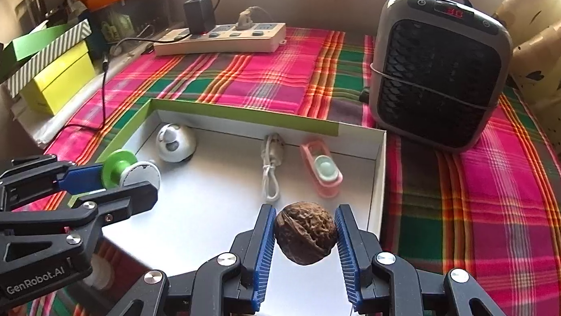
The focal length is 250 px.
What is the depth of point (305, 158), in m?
0.190
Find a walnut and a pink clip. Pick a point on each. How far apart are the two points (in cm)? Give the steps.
Walnut: at (305, 231), depth ≈ 10.1 cm
Pink clip: at (325, 174), depth ≈ 17.2 cm
Difference in the image plane ≈ 2.2 cm
Depth difference = 17.2 − 10.1 = 7.1 cm
Total distance = √(difference in the image plane² + depth difference²) = √(2.2² + 7.1²) = 7.4 cm
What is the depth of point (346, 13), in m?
0.438
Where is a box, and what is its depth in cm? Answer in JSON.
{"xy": [209, 200], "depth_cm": 18.5}
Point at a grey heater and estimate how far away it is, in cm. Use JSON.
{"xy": [442, 56], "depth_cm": 15.6}
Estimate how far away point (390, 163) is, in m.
0.208
